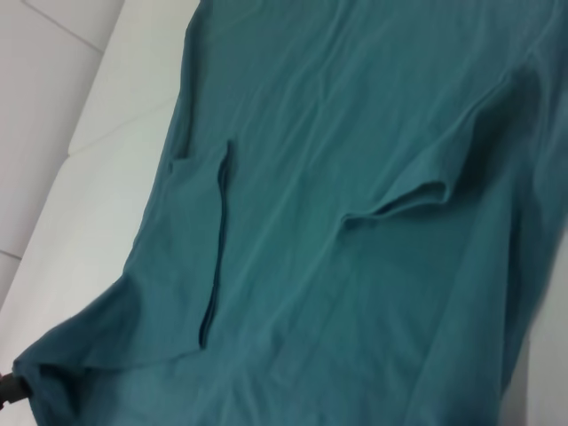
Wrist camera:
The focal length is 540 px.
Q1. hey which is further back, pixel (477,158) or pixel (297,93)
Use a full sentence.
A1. Given pixel (477,158) and pixel (297,93), the farther one from the lens is pixel (297,93).

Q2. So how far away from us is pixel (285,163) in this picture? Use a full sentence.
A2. Pixel (285,163) is at a depth of 39.3 cm.

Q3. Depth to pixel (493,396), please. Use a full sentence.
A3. Seen from the camera, pixel (493,396) lies at a depth of 21.5 cm.

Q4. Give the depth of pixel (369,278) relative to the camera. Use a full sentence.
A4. Along the camera's viewing axis, pixel (369,278) is 28.6 cm out.

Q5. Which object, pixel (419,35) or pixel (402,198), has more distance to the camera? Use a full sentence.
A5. Comparing how far pixel (419,35) and pixel (402,198) are from the camera, the farther is pixel (419,35).

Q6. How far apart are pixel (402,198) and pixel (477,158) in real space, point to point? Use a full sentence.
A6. The straight-line distance between pixel (402,198) and pixel (477,158) is 4.0 cm.

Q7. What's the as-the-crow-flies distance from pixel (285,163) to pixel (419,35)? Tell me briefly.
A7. Straight-line distance, pixel (285,163) to pixel (419,35): 12.5 cm.

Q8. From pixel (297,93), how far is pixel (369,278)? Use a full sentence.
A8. From pixel (297,93) to pixel (369,278) it is 19.3 cm.

